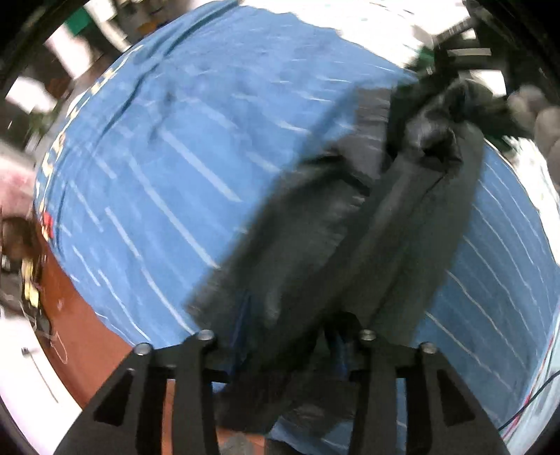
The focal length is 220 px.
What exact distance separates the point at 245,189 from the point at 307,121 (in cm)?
10.9

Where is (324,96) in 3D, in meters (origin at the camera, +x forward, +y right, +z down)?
(0.230, 0.056, -0.183)

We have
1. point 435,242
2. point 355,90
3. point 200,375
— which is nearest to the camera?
point 200,375

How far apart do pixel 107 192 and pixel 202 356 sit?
272 millimetres

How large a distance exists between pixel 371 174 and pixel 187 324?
0.766ft

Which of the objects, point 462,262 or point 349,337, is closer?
point 349,337

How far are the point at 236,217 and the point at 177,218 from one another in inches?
2.55

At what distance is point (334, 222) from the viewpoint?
0.613 ft

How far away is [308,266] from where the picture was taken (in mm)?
173

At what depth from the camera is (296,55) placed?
252 mm

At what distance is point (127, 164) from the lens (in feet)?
0.714

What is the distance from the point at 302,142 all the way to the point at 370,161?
7.5cm

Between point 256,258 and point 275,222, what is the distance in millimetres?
36

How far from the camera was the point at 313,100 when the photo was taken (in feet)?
0.748

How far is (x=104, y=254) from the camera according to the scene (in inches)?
7.74

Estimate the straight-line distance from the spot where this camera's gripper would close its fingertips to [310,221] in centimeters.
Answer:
8.2

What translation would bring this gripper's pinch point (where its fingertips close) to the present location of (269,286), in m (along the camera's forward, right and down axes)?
(0.039, -0.009, 0.004)

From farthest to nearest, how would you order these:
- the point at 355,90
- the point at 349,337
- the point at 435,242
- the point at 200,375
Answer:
the point at 355,90 → the point at 435,242 → the point at 349,337 → the point at 200,375

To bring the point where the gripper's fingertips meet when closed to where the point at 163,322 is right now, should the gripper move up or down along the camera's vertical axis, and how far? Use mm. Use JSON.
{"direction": "down", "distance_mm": 50}

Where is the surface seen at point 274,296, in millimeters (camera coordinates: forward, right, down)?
(166, -6, 46)

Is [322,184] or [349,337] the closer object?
[349,337]

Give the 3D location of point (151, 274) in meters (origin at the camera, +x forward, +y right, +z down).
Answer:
(0.191, -0.135, 0.038)

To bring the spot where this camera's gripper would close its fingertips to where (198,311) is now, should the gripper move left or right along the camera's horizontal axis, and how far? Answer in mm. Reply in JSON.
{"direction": "left", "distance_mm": 77}

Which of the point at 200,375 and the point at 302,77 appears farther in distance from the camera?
the point at 302,77

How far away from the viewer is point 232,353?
67 mm

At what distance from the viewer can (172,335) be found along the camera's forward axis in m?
0.176

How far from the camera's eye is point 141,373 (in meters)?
0.048
